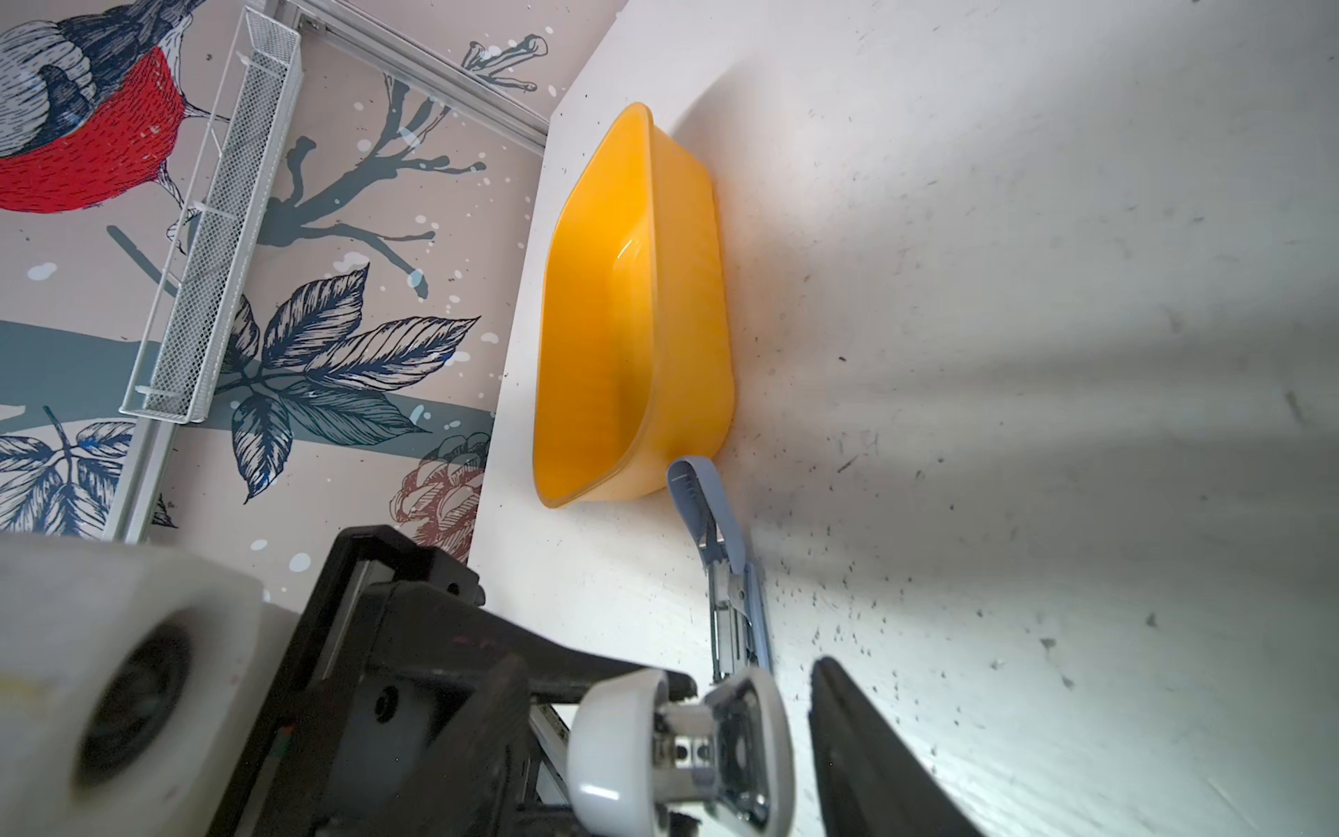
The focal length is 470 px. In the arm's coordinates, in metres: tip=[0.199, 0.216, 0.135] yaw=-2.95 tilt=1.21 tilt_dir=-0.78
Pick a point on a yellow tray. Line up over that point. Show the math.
Yellow tray: at (639, 347)
Spot straight below the gripper: (962, 659)
Error right in the picture ~ -0.191 m
Error up in the picture ~ 0.204 m
Picture right, in the arm's axes = (cos(yaw), sin(yaw)) = (cos(-2.95), sin(-2.95)) = (-0.982, -0.190)
Picture up, in the arm's axes = (-sin(yaw), cos(yaw)) = (0.190, -0.982)
Move = error right * picture right + error up * picture up = -0.191 * (-0.982, -0.190) + 0.204 * (0.190, -0.982) = (0.226, -0.164) m
Goal = tip + move = (0.199, 0.216) + (0.226, -0.164) = (0.425, 0.052) m
Length of the move = sqrt(0.226**2 + (-0.164)**2) = 0.279 m
Lined up before the move (within 0.02 m)? 0.279 >= 0.02, so no
